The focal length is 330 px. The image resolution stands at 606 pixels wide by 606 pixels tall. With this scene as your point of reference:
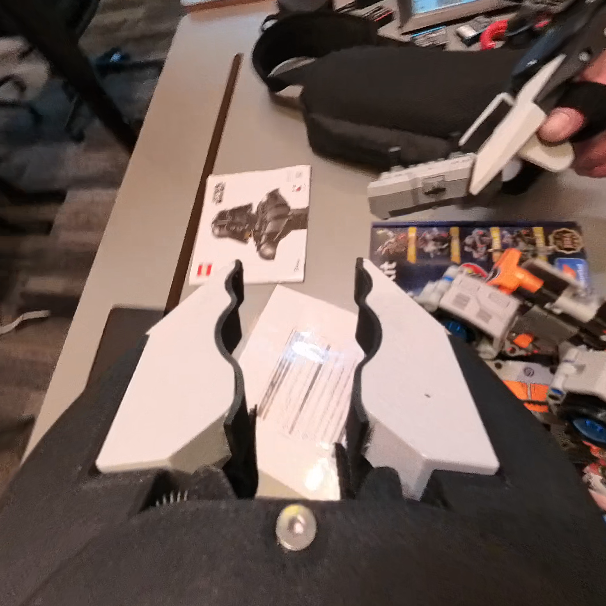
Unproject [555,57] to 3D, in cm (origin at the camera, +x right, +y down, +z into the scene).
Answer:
(18.1, -17.7, 23.6)

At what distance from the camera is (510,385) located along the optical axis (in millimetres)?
210

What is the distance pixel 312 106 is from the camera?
18.29 inches

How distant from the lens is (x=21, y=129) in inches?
79.45

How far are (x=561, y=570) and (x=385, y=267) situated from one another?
13.86 inches

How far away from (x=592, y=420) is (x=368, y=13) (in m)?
0.736

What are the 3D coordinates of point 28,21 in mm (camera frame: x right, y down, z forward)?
(-448, -460, 527)

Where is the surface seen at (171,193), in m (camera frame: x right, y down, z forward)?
(-0.228, -0.190, 0.567)

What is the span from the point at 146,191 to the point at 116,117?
0.901ft

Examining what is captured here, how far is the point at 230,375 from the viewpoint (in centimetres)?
8.0

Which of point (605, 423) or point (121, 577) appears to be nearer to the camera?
point (121, 577)

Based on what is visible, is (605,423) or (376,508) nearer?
(376,508)

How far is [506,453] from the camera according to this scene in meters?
0.064

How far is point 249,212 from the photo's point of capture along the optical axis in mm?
518

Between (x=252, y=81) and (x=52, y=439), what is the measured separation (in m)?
0.711

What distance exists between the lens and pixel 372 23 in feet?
1.684

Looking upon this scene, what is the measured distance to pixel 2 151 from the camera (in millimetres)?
1978

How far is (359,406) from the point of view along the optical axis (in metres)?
0.073

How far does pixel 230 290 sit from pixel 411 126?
1.361 ft

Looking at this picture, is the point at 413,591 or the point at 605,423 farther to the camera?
the point at 605,423
